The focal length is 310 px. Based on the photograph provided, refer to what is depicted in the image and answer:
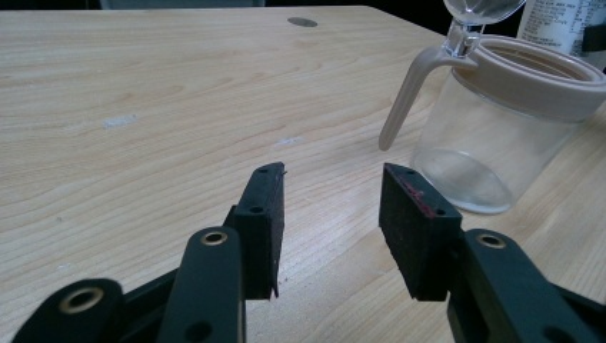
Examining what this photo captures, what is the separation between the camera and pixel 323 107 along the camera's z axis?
28.9 cm

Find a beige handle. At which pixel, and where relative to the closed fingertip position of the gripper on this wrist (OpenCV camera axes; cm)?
(403,100), offset (5.1, -5.1, 7.5)

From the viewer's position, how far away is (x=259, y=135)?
0.240 meters

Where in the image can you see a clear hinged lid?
[483, 12]

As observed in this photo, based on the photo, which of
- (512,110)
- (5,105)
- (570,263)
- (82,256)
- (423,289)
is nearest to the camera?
(423,289)

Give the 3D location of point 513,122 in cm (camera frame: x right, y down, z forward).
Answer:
(11.5, -2.7, 16.8)

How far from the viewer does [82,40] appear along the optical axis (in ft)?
1.050

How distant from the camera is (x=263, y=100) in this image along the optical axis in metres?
0.282

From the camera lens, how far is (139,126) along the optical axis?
225mm

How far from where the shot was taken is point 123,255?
14.8 cm

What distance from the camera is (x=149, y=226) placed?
162 millimetres

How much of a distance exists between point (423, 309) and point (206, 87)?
0.808 ft

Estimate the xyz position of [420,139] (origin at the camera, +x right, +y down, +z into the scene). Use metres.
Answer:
(0.085, -0.024, 0.225)

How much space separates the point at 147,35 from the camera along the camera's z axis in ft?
1.176

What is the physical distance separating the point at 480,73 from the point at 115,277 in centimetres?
20.8

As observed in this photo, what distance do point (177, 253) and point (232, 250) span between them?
0.103 meters

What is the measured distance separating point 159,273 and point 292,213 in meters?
0.076

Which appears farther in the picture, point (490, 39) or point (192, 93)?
point (192, 93)

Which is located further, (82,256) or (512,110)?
(512,110)
